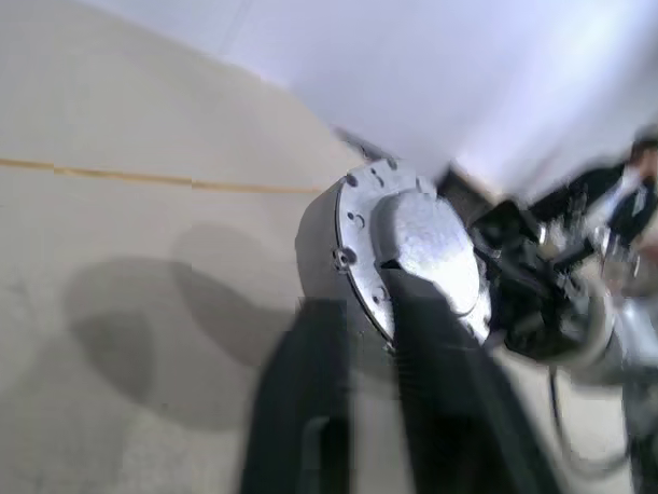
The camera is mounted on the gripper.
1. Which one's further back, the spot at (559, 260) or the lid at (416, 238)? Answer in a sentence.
When the spot at (559, 260) and the lid at (416, 238) are compared by camera distance, the farther is the spot at (559, 260).
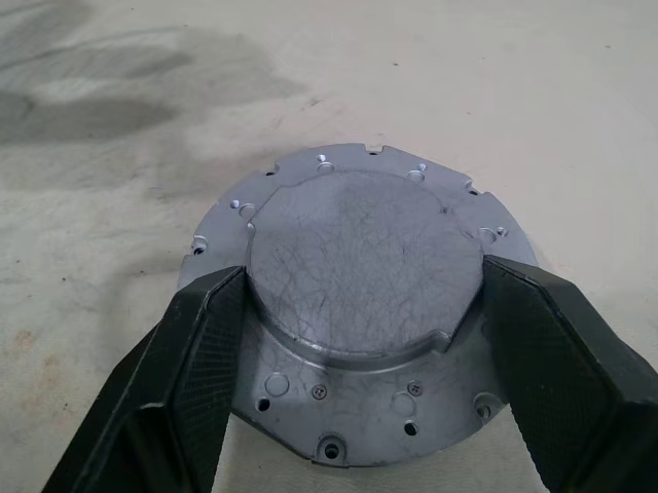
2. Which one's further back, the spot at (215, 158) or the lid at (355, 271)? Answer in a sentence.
When the spot at (215, 158) and the lid at (355, 271) are compared by camera distance, the farther is the spot at (215, 158).
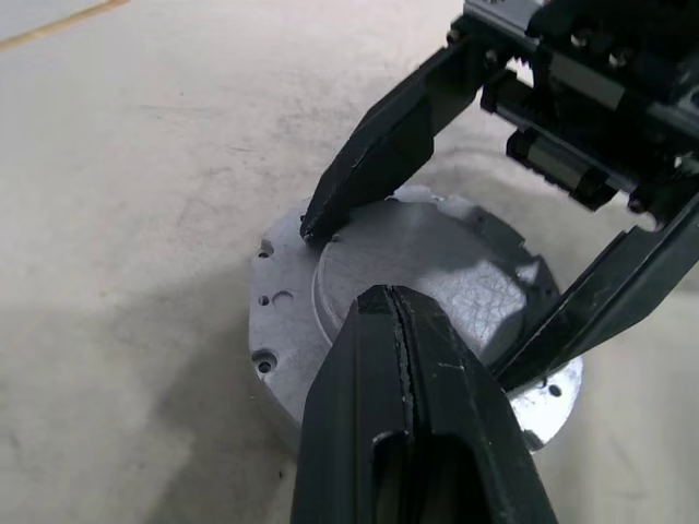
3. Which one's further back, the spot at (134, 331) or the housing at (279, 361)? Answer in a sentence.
When the spot at (134, 331) and the housing at (279, 361) are compared by camera distance, the farther is the spot at (134, 331).
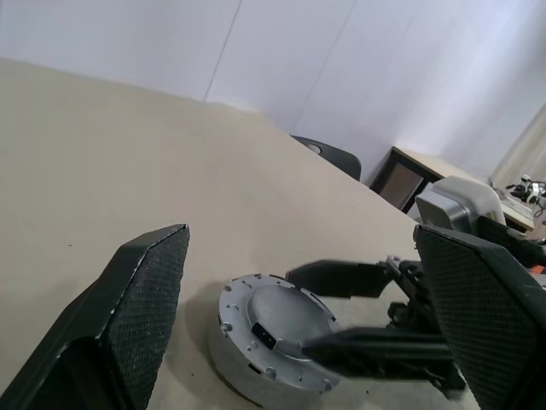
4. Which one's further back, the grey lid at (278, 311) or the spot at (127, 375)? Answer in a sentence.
When the grey lid at (278, 311) and the spot at (127, 375) are compared by camera distance, the farther is the grey lid at (278, 311).
